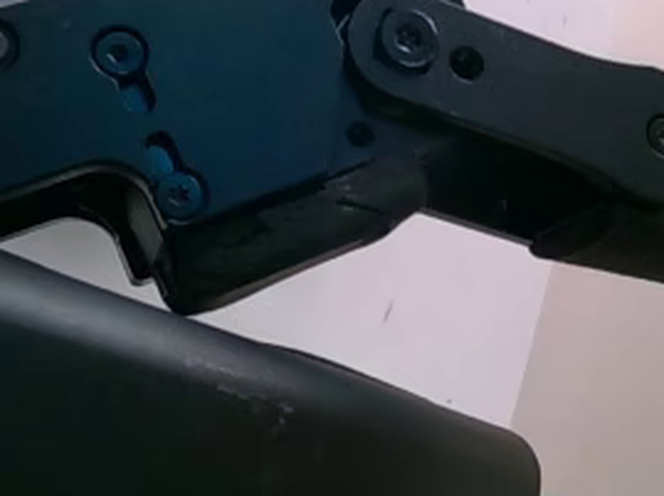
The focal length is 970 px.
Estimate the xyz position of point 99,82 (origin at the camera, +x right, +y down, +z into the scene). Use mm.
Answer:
(-18, -13, 77)

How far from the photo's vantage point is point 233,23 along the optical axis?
0.266ft

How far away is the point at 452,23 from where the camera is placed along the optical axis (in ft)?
0.274

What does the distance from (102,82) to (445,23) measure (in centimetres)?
2.9

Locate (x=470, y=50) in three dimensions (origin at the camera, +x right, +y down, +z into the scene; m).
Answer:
(0.012, -0.017, 0.084)

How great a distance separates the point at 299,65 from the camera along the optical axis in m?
0.082

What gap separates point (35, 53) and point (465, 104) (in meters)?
0.034

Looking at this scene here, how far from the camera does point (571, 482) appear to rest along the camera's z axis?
2.500 ft

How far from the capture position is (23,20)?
7.7cm

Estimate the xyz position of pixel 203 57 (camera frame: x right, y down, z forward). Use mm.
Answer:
(-10, -15, 80)

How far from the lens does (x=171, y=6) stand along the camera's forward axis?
0.262 ft

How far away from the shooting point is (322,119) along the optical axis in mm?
82

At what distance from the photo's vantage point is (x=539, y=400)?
79.6cm

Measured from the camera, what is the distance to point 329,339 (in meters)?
0.393
